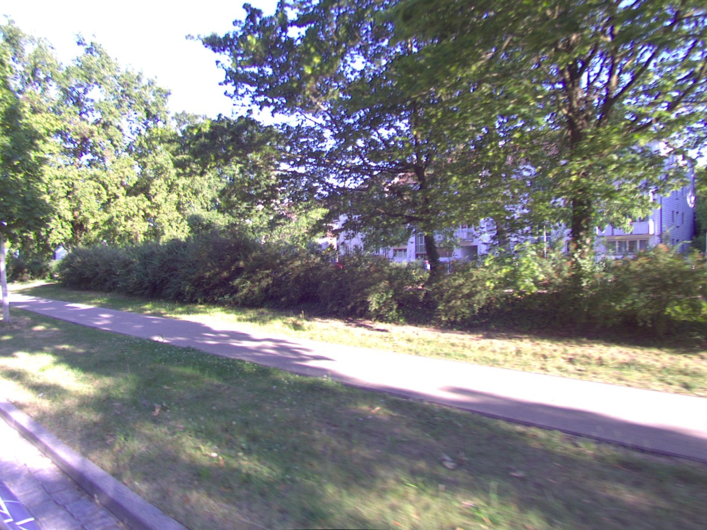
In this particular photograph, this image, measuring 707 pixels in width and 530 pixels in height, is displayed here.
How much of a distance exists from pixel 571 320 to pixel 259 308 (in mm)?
7097

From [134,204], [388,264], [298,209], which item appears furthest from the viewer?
[134,204]

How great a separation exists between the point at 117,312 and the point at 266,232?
460 cm

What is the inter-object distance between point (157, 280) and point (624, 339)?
50.4ft

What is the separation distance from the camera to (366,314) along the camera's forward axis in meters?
9.74

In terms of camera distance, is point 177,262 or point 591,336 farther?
point 177,262

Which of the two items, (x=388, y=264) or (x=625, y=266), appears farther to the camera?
(x=388, y=264)

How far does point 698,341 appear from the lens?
6.06m

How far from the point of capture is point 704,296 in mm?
6637

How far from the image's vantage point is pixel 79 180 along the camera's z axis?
25.9 metres

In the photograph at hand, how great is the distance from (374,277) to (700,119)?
592 centimetres

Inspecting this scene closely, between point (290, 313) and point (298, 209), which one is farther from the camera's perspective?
point (298, 209)

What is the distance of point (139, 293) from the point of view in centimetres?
1680

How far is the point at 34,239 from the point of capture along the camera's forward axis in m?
32.1

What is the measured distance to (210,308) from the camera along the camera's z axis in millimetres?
11781

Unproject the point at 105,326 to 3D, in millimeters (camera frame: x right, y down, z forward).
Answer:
(-5123, 1240, 8948)

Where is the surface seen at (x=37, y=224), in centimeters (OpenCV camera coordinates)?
(-833, -103, 1135)

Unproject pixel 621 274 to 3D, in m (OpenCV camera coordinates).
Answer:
(4.12, 0.15, 6.92)

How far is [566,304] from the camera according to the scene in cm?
826

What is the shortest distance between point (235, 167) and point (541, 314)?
903 cm

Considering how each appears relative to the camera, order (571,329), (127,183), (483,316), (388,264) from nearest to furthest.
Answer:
1. (571,329)
2. (483,316)
3. (388,264)
4. (127,183)

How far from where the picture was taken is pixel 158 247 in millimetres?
15575

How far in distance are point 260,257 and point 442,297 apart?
5442mm
